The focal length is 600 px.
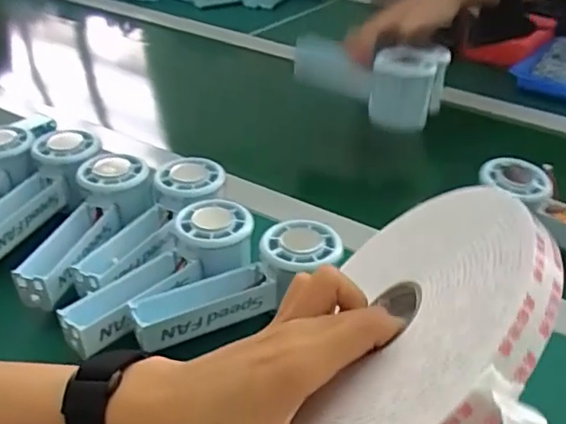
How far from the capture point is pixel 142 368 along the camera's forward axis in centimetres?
29.6

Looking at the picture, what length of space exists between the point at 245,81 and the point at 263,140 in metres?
0.12

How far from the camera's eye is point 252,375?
26.3 centimetres

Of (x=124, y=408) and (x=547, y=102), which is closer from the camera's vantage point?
(x=124, y=408)

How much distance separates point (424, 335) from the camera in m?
0.25

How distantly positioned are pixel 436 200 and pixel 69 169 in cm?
32.8

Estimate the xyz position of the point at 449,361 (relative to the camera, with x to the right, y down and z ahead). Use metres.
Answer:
(0.064, 0.058, 0.227)

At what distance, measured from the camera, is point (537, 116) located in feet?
2.44

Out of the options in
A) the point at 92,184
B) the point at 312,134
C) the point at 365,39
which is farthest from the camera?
the point at 312,134

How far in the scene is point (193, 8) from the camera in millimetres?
1065

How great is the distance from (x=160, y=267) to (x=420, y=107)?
0.908 feet

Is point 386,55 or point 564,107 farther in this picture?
point 564,107

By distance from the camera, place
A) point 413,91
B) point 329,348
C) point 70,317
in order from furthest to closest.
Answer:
1. point 413,91
2. point 70,317
3. point 329,348

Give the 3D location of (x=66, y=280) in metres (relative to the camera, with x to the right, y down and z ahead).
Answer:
(-0.156, 0.050, 0.438)

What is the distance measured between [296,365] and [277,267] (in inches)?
5.96

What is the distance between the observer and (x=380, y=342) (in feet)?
0.88

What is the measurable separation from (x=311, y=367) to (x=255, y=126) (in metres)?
0.93

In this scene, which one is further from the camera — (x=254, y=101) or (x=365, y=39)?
(x=254, y=101)

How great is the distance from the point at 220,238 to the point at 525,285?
0.808 feet

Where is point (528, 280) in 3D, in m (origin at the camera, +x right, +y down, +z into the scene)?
(0.093, 0.026, 0.223)

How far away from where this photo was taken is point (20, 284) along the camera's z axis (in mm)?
423

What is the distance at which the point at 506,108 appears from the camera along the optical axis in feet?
2.51

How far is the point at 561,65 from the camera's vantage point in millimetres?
856
